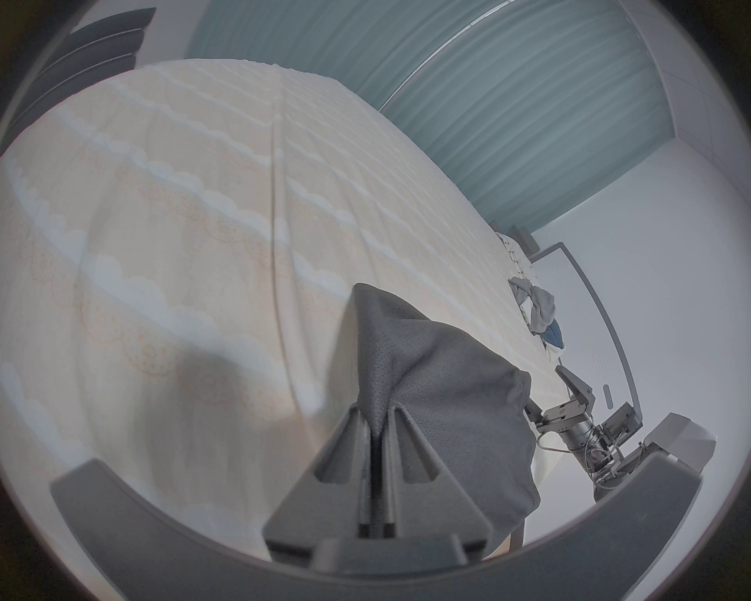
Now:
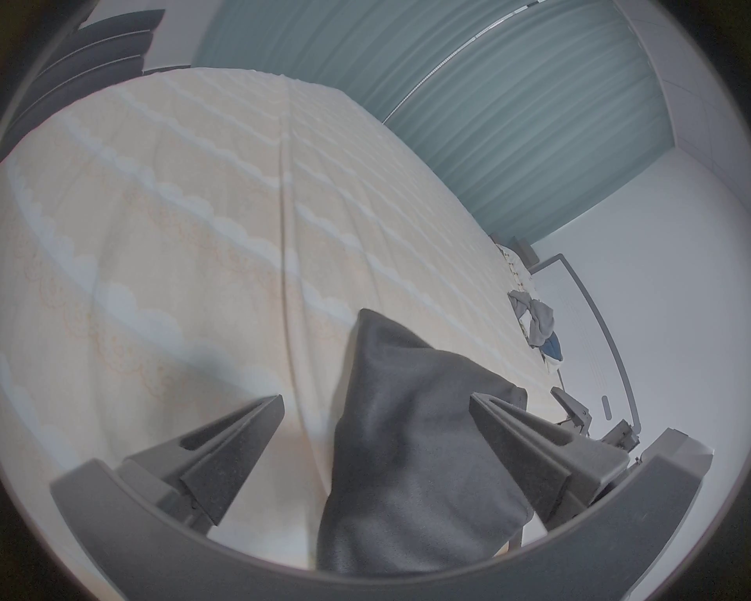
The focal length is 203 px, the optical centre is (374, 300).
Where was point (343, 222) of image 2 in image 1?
[337, 199]
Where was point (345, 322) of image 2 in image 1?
[339, 296]
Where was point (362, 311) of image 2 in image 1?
[357, 285]
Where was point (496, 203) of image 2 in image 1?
[495, 191]
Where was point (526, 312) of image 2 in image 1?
[527, 299]
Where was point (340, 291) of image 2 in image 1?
[333, 264]
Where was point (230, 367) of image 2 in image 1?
[214, 336]
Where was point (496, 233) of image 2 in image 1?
[496, 221]
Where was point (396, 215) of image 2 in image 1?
[393, 195]
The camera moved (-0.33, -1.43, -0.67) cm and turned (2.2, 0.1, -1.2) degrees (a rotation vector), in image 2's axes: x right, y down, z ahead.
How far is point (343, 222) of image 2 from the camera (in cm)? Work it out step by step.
Match in image 1: (337, 199)
Lens distortion: too large to triangulate
Estimated depth ~ 19.6 cm
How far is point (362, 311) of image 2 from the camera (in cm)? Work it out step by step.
Match in image 1: (357, 285)
Lens distortion: small
With the camera's turn undone = (357, 285) rotated by (-2.2, -0.1, 1.2) degrees = (357, 292)
Disparity in y = 292 - 311 = -19 px
Pixels from centre = 292 - 300 = -8 px
Depth = (focal length * move down - pixels from centre * move ahead) / disparity = (203 * (-1.43) - (-8) * (-0.67)) / (-19) = (-290.29 - 5.36) / (-19) = -295.65 / (-19) = 15.6 cm
